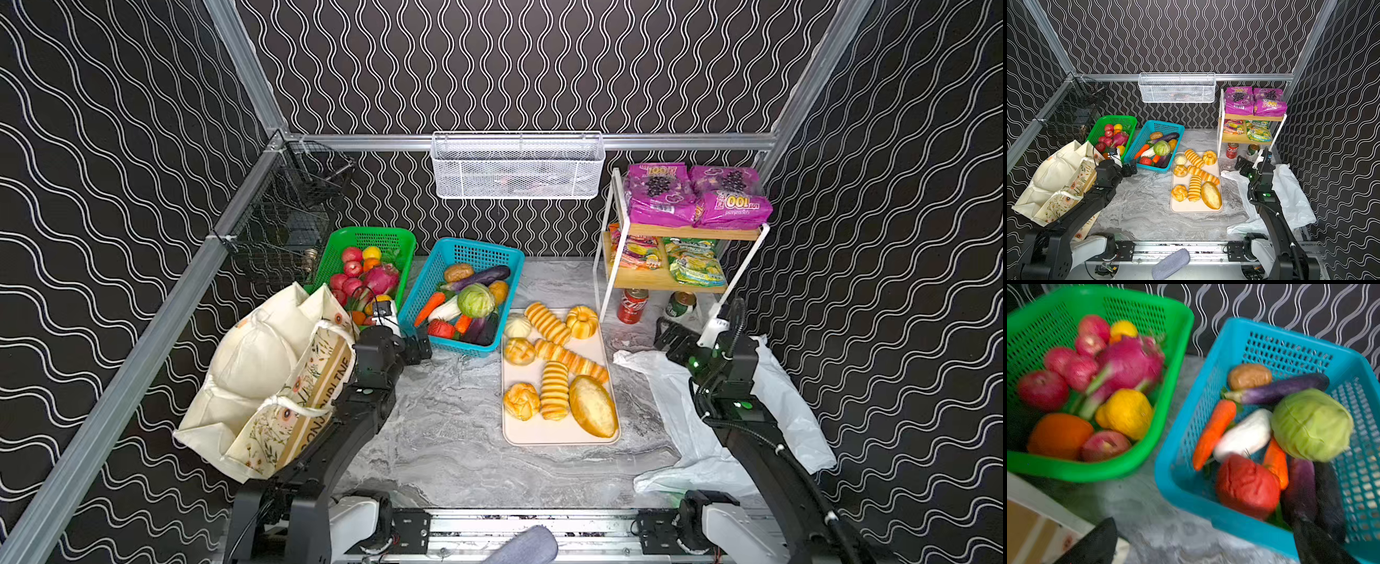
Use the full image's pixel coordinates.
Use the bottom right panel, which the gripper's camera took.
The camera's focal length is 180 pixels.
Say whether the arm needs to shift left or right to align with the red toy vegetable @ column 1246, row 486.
right
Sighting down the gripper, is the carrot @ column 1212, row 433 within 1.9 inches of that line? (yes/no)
yes
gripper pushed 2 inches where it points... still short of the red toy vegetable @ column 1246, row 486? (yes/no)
yes
